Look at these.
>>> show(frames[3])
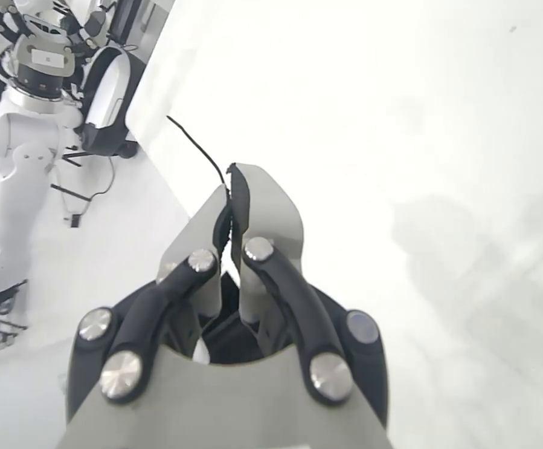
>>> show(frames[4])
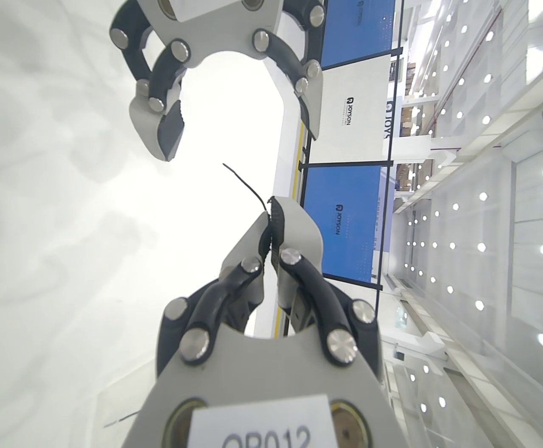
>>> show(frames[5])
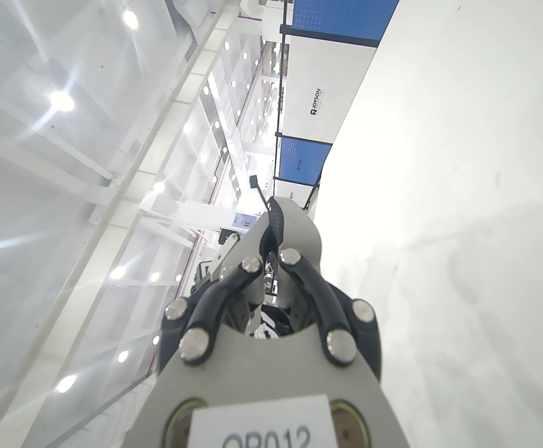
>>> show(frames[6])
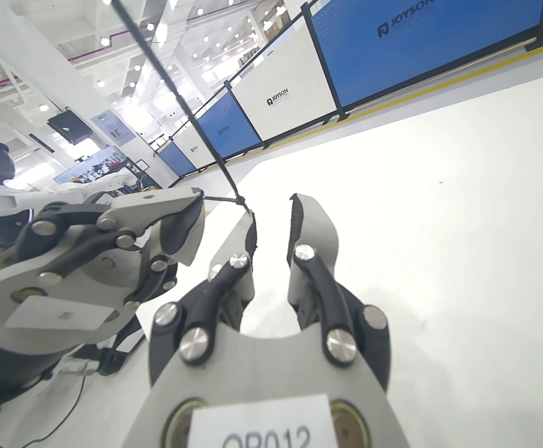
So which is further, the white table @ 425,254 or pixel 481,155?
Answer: pixel 481,155
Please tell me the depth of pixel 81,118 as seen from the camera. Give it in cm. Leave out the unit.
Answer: 268.9
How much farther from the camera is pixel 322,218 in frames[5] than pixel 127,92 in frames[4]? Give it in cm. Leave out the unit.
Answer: 32.1
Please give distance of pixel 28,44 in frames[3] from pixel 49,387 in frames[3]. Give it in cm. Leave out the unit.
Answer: 45.7
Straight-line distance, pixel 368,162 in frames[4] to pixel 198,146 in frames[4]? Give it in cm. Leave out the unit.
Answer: 185.0
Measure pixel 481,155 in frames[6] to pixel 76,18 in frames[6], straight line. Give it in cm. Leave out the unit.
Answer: 497.3
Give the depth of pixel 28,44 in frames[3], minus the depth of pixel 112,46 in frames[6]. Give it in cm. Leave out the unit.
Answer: -302.7
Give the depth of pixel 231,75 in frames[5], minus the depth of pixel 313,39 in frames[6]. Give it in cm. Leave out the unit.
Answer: 327.9
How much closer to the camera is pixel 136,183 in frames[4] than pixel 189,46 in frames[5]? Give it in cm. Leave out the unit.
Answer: 388.1
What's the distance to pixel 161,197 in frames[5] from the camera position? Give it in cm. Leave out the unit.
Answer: 324.3
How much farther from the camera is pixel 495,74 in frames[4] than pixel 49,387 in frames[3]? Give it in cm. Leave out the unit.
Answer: 288.8
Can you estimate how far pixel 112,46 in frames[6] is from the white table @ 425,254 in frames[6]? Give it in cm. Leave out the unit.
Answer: 539.3
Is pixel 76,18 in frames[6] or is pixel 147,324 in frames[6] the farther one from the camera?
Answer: pixel 76,18 in frames[6]
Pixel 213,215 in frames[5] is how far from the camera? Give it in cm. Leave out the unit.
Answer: 356.1
